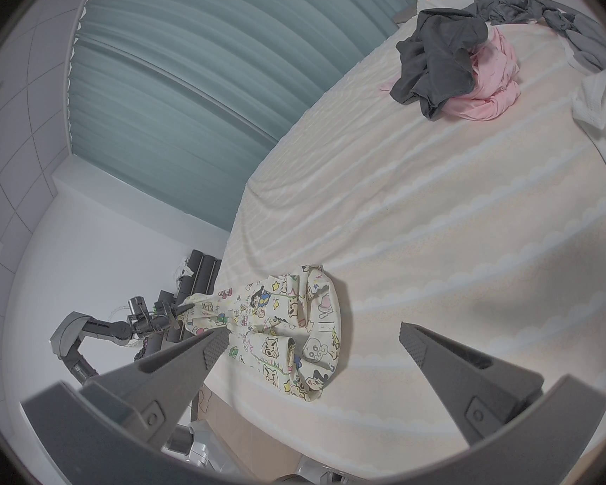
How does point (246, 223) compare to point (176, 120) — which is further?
point (176, 120)

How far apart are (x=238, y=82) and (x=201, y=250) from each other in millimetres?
2013

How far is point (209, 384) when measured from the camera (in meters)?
0.566

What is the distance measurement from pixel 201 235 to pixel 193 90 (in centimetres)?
179.2

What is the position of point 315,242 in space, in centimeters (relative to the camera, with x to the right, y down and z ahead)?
(2.7, 0.0, 39.4)

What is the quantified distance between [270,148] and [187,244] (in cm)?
165.1

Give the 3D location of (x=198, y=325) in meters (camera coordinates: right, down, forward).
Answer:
(-0.340, 0.270, 0.515)

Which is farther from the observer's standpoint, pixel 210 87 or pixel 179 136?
pixel 179 136

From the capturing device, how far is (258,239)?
68.1 cm

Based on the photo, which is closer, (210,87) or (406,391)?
(406,391)

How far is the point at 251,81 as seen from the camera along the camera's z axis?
1056 mm

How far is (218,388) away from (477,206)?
2.665 ft

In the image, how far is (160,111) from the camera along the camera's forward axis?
1.138 metres

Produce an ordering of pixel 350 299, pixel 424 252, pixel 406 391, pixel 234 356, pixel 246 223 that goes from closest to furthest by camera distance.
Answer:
1. pixel 406 391
2. pixel 424 252
3. pixel 350 299
4. pixel 234 356
5. pixel 246 223

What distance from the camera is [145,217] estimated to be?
1.901 meters

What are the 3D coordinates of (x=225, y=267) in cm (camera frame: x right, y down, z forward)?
(-41.9, 13.3, 93.9)

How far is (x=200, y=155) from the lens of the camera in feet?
5.191

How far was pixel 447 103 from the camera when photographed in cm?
20.0

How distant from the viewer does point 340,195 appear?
15.39 inches

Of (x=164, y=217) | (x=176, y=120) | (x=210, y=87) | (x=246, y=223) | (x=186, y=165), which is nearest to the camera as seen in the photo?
(x=246, y=223)

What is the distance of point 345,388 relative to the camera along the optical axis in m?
0.207

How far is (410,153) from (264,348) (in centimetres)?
44.5

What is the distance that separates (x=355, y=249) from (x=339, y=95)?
0.785m
